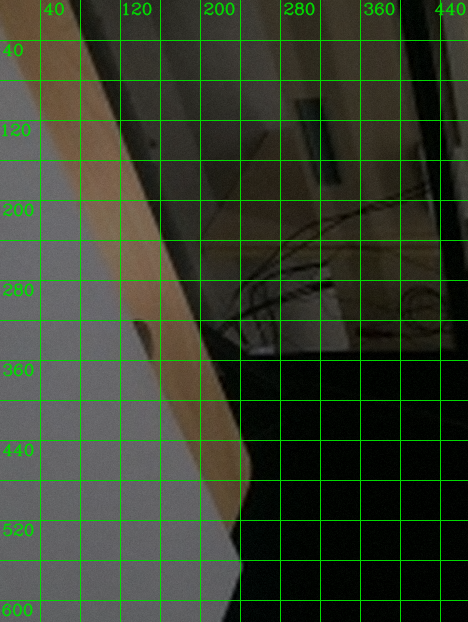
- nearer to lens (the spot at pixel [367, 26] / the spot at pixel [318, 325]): spot at pixel [367, 26]
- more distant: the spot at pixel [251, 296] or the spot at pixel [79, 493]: spot at pixel [251, 296]
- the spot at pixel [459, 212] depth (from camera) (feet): 4
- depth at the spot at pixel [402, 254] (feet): 6
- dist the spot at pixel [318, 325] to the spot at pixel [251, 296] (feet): 1
